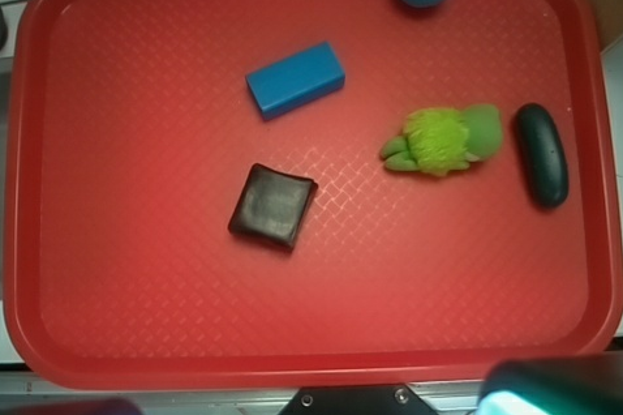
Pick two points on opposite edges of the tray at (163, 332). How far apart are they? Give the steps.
Physical size ≈ 41.2 cm
Opposite edges: (8, 171), (613, 171)
Size in the image = 613 - 8 = 605 px
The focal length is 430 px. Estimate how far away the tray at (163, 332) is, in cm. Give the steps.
Depth = focal length × physical size / size in the image = 430 × 41.2 / 605 = 29.3 cm
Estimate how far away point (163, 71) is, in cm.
29.4
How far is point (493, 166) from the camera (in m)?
0.30
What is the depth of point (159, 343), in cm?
28.3
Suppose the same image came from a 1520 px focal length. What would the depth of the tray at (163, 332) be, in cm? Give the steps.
Depth = focal length × physical size / size in the image = 1520 × 41.2 / 605 = 103.5 cm
